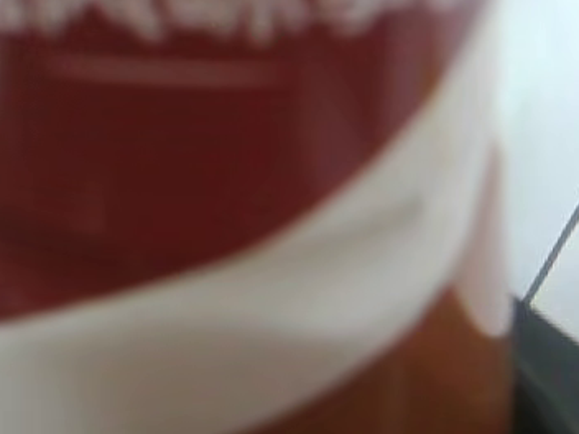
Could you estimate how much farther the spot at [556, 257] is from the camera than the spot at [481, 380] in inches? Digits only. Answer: 13.8
